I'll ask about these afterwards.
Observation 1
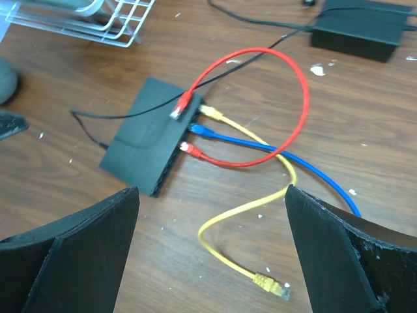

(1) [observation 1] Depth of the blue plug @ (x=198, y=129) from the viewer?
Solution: 36 cm
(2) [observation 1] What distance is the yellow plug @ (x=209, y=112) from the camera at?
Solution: 37 cm
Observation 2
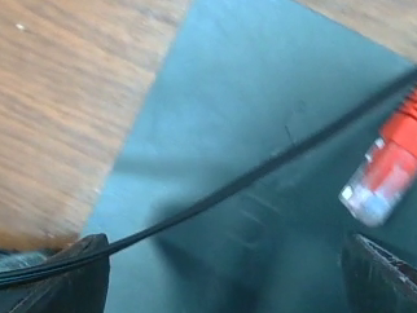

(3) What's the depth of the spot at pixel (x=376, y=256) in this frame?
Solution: 12 cm
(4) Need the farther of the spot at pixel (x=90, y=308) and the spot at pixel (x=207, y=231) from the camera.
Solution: the spot at pixel (x=207, y=231)
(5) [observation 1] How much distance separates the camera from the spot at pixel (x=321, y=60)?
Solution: 36 cm
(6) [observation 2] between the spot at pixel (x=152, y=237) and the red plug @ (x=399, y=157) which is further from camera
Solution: the spot at pixel (x=152, y=237)
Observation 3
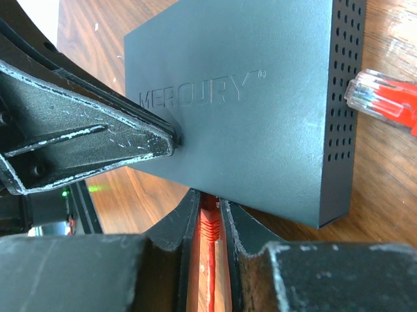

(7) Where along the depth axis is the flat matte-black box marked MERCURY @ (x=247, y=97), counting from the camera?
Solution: 10 cm
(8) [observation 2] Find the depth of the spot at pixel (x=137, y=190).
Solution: 17 cm
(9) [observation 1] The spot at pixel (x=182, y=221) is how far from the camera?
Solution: 35 cm
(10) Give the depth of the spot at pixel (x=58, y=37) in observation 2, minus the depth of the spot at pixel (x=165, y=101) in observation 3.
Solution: 5 cm
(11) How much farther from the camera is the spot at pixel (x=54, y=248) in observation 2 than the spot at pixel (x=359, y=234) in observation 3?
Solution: 11 cm
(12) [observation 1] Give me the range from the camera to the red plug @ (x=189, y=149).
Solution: 36 cm
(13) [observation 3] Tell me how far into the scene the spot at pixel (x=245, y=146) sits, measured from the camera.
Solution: 11 cm
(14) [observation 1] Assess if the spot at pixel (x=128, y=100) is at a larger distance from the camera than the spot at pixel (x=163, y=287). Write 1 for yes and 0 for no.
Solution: 1
